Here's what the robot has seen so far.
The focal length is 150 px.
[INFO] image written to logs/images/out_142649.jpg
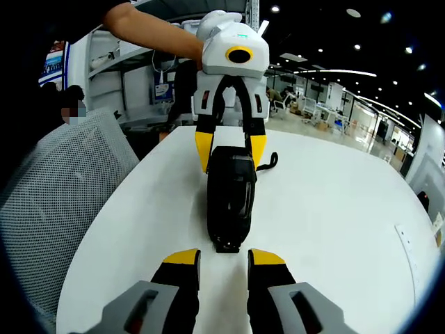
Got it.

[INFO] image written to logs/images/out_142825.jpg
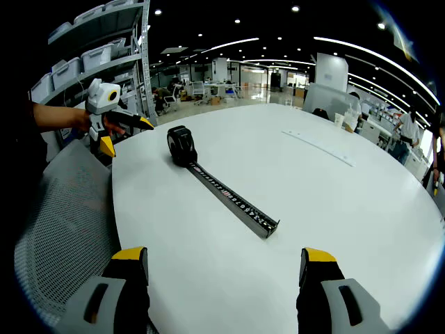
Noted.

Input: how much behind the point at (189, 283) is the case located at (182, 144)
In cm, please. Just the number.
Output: 16.8
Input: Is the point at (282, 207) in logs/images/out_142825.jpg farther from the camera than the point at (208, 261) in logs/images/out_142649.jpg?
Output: Yes.
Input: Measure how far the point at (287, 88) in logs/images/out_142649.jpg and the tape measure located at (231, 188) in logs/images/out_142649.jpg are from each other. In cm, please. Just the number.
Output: 578.5
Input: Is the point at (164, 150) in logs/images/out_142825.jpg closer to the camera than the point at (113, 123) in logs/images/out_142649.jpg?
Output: No.
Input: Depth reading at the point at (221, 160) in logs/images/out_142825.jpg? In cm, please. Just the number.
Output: 34.6
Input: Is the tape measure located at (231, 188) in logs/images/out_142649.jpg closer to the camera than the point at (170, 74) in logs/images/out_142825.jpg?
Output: Yes.
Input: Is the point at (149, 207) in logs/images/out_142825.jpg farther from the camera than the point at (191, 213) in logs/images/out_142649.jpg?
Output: Yes.
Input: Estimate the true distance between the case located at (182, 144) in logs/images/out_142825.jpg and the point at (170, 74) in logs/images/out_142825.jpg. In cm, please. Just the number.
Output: 598.7
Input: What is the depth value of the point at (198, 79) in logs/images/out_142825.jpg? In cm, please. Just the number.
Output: 479.6
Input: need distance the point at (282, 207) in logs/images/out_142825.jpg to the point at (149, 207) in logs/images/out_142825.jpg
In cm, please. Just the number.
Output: 23.2
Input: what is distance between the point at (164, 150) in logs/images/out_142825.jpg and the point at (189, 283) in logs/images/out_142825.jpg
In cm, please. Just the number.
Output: 36.5
